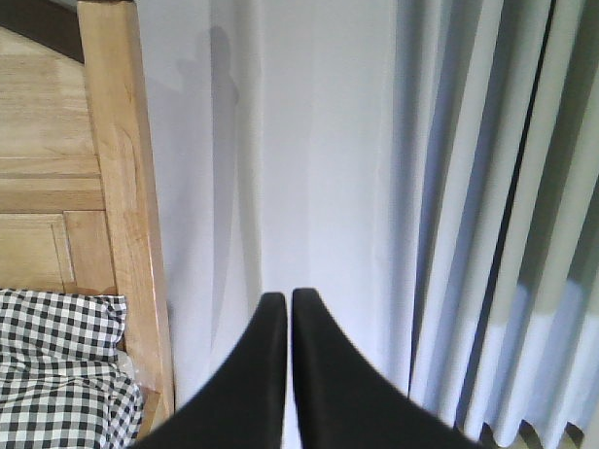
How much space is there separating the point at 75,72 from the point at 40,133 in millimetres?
104

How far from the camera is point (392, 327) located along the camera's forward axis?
104.2cm

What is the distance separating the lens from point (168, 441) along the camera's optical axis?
0.062m

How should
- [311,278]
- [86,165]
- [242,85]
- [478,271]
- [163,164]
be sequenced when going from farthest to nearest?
1. [478,271]
2. [311,278]
3. [163,164]
4. [242,85]
5. [86,165]

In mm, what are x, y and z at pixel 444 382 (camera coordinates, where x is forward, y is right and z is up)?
(1149, 334, -363)

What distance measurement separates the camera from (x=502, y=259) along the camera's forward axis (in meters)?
0.984

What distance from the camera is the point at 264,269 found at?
31.82 inches

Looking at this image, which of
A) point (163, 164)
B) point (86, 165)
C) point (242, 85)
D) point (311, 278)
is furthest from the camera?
point (311, 278)

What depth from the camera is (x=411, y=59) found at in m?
0.834

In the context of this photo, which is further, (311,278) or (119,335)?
(311,278)

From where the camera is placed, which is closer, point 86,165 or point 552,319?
point 86,165

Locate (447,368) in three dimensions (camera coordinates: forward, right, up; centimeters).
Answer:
(113.0, 33.6, -32.7)

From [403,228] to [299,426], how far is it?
869mm

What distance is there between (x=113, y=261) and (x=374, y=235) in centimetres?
43.4

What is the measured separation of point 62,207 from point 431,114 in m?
0.628

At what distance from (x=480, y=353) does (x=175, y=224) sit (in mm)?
731

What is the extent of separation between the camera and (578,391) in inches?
45.18

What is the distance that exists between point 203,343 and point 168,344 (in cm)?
7.1

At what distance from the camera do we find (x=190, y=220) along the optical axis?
2.795ft

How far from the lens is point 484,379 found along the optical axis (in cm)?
111.1

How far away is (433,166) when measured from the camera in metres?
0.927

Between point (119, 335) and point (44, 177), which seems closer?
point (44, 177)

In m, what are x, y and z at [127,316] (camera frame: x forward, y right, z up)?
(0.774, -0.274, -0.147)
